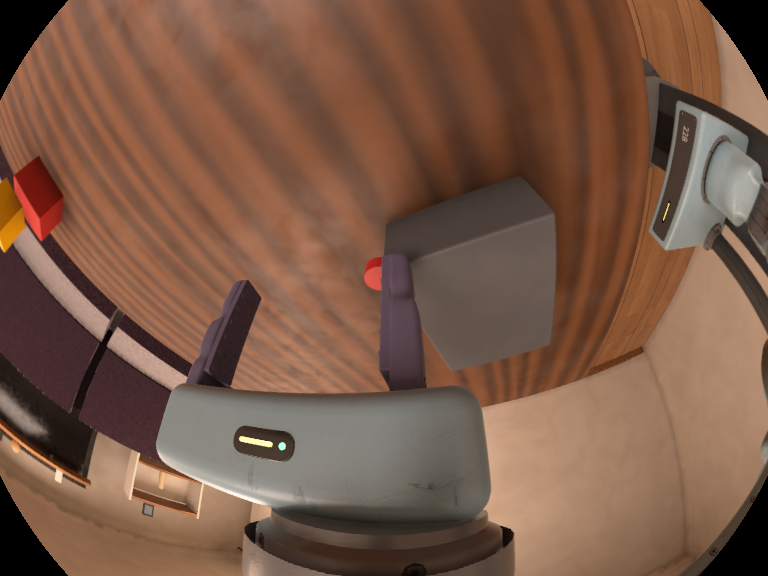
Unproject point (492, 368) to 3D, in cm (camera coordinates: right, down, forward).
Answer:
(14.2, 10.5, 30.5)

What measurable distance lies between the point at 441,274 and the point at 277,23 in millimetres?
157

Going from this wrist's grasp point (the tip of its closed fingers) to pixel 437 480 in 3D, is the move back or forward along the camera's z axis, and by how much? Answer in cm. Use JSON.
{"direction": "back", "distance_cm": 7.9}

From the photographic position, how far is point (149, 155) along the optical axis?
111 millimetres

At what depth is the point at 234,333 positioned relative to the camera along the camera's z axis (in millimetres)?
108

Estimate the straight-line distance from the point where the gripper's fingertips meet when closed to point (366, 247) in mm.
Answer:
59

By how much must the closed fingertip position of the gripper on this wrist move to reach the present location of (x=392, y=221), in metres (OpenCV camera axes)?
(0.005, -0.032, 0.037)

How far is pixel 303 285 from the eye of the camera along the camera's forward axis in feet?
0.666

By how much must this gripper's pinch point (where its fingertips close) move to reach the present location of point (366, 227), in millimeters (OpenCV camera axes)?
(-11, -30, 43)

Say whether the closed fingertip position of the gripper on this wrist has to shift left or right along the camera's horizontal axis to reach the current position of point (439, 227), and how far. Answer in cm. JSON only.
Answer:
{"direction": "right", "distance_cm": 2.9}

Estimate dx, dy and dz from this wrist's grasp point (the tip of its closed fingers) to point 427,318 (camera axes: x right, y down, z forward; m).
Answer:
(0.026, 0.027, 0.035)

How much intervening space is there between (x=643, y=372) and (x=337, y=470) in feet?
11.607

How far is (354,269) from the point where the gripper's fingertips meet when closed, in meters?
0.073

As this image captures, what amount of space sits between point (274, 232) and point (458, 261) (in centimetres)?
12.3

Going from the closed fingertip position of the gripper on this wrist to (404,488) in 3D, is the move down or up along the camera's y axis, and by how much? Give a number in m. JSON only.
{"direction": "down", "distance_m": 0.048}

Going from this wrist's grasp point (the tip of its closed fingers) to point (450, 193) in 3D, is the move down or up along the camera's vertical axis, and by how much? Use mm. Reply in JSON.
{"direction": "up", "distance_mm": 46}

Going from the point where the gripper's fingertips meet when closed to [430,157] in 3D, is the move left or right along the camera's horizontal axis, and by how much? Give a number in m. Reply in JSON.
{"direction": "right", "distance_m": 0.025}

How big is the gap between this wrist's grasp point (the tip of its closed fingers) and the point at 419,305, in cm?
3.8

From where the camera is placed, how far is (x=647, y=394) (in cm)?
157.8

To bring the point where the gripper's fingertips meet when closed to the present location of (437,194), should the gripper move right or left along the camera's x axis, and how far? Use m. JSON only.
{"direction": "right", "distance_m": 0.031}
